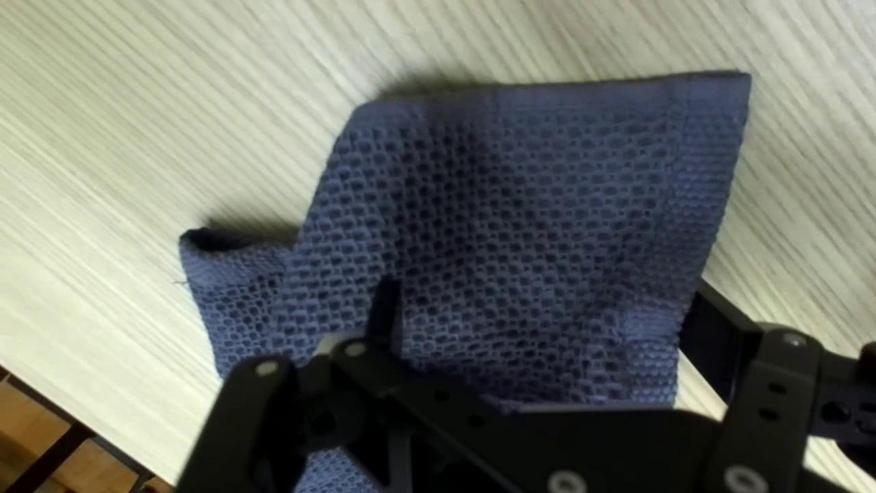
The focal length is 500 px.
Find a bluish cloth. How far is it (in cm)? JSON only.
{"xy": [526, 226], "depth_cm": 16.3}
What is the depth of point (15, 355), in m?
0.279
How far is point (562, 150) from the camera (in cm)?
15.6
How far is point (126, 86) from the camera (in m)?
0.183
